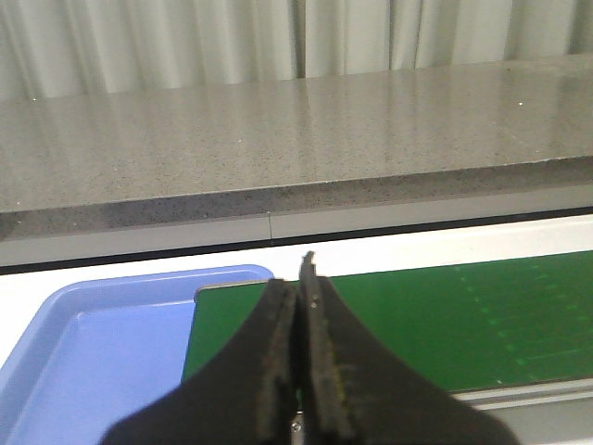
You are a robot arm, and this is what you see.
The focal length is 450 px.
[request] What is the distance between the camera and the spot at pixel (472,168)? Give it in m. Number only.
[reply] 0.605
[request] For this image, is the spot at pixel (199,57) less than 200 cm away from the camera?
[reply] Yes
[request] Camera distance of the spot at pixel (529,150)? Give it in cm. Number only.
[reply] 63.5
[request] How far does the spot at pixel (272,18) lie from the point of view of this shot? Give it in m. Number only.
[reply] 1.149
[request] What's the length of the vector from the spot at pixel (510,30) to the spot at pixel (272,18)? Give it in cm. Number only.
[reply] 62.7
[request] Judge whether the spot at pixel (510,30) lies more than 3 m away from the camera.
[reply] No
